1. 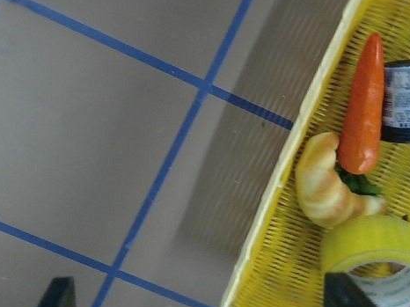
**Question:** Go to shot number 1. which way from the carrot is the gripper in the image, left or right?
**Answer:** Left

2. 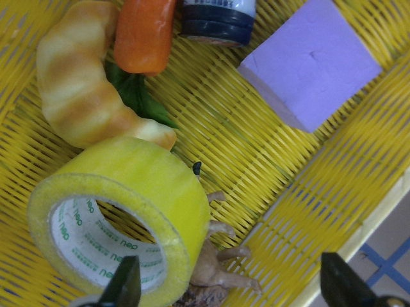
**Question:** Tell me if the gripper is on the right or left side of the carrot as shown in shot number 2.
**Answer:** Right

